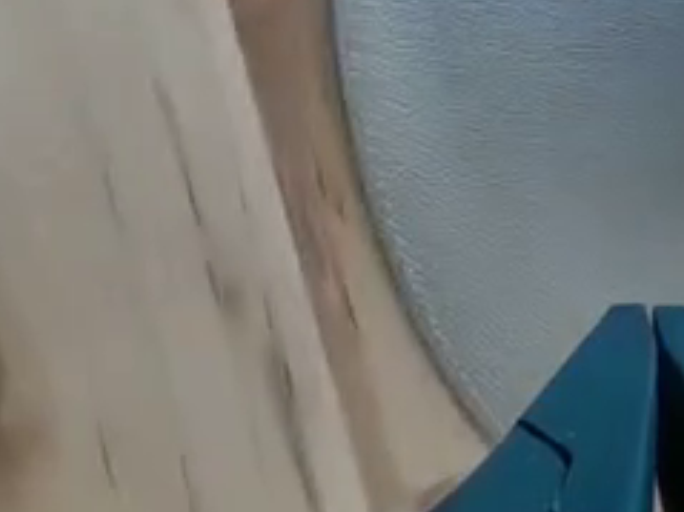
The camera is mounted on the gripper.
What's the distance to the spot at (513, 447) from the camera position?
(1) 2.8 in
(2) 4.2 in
1
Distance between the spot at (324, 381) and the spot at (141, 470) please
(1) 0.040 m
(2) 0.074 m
1
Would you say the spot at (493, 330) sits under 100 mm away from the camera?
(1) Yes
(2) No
2
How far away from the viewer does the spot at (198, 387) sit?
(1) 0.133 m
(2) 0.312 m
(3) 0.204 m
3
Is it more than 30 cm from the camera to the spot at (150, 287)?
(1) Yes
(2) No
2
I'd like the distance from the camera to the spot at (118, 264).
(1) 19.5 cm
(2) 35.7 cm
1
